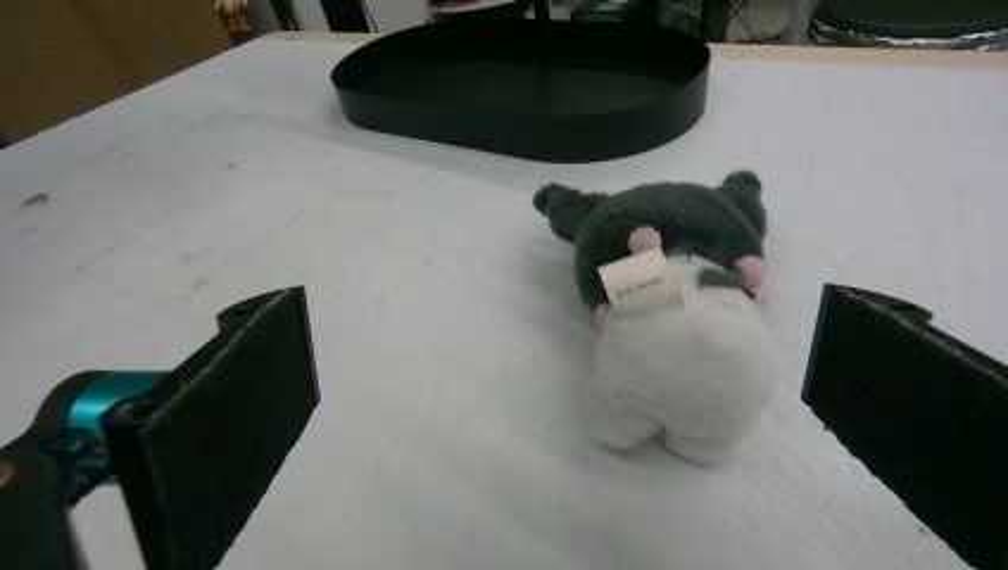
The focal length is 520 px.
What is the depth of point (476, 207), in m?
0.28
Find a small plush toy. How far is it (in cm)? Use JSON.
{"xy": [681, 385], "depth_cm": 13.0}
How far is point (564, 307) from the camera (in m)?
0.22
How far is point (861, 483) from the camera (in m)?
0.15
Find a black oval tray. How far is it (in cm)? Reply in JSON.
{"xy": [555, 91], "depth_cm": 38.2}
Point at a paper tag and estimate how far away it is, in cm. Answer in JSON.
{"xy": [638, 281], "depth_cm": 13.6}
